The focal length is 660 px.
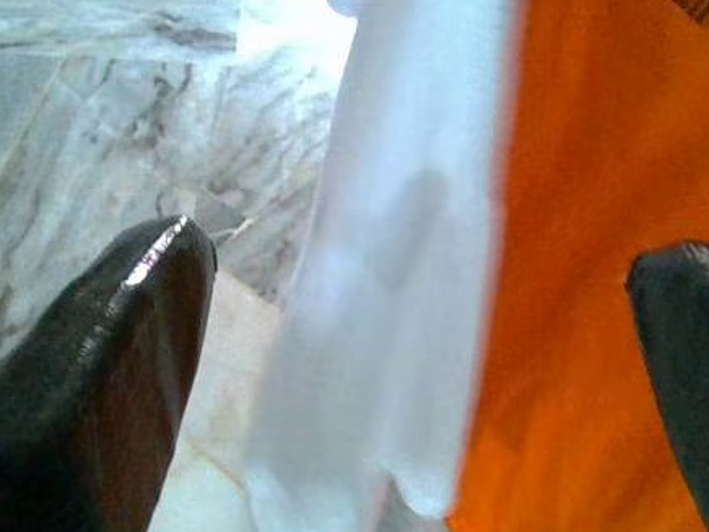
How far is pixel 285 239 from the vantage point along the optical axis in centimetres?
97.5

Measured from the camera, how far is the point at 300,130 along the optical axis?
112.9cm

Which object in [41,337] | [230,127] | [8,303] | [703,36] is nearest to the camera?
[41,337]

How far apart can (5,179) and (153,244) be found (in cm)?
105.6

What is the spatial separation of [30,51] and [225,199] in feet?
1.736

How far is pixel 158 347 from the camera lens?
75 mm

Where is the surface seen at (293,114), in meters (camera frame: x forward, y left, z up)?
(1.155, 0.107, 0.266)

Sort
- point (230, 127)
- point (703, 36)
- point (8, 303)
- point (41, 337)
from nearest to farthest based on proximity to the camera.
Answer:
point (41, 337)
point (703, 36)
point (8, 303)
point (230, 127)

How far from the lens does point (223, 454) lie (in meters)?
0.768

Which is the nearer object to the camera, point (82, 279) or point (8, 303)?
point (82, 279)

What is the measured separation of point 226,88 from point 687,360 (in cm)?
118.1

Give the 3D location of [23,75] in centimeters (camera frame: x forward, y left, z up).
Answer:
(116.2, 58.6, 33.7)

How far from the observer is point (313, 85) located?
121.3 cm

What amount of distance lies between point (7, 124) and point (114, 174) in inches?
8.65

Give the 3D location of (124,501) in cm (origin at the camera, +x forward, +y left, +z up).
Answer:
(6.9, 2.4, -2.5)

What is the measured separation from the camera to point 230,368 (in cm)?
83.8

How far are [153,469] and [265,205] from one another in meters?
0.951

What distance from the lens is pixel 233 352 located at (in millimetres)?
854

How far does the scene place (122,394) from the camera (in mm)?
66

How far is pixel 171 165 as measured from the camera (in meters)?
1.053

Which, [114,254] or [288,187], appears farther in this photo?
[288,187]

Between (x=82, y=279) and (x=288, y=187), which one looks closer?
(x=82, y=279)

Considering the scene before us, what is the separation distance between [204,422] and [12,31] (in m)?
0.901
